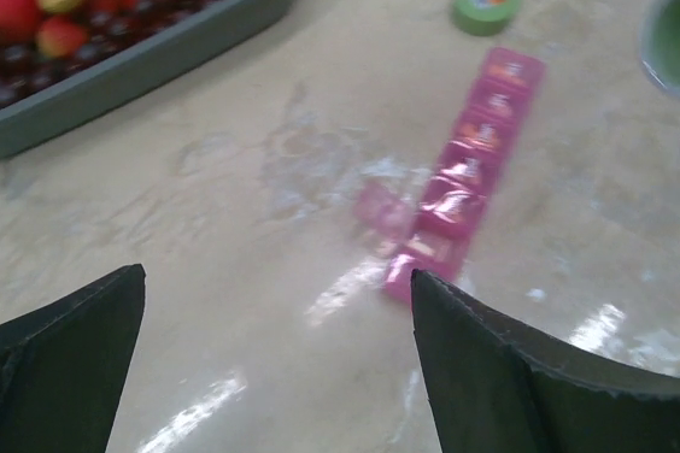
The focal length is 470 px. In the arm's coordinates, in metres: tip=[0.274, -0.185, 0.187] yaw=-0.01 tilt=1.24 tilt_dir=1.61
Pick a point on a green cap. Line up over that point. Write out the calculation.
Green cap: pixel (486, 1)
Going straight down, the gripper lands at: (325, 336)
Gap right in the picture ≈ 0.134 m
Gap up in the picture ≈ 0.247 m
Picture right, in the arm's axes = (cos(yaw), sin(yaw)) = (cos(-0.01), sin(-0.01)) = (1.000, -0.010)
Picture up, in the arm's axes = (-sin(yaw), cos(yaw)) = (0.010, 1.000)
Move = gap right * picture right + gap up * picture up = 0.134 * (1.000, -0.010) + 0.247 * (0.010, 1.000) = (0.136, 0.246) m
Goal = tip + move = (0.274, -0.185) + (0.136, 0.246) = (0.410, 0.061) m
Distance to move = sqrt(0.136^2 + 0.246^2) = 0.281 m
Already lined up (within 0.02 m)? 0.281 >= 0.02, so no
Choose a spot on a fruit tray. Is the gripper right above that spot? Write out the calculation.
Fruit tray: pixel (150, 58)
Going straight down, the gripper lands at: (325, 336)
Gap right in the picture ≈ -0.119 m
Gap up in the picture ≈ 0.192 m
Picture right, in the arm's axes = (cos(yaw), sin(yaw)) = (cos(-0.01), sin(-0.01)) = (1.000, -0.010)
Picture up, in the arm's axes = (-sin(yaw), cos(yaw)) = (0.010, 1.000)
Move = gap right * picture right + gap up * picture up = -0.119 * (1.000, -0.010) + 0.192 * (0.010, 1.000) = (-0.117, 0.193) m
Goal = tip + move = (0.274, -0.185) + (-0.117, 0.193) = (0.157, 0.008) m
Distance to move = sqrt((-0.117)^2 + 0.193^2) = 0.226 m
Lined up (within 0.02 m)? 0.226 >= 0.02, so no
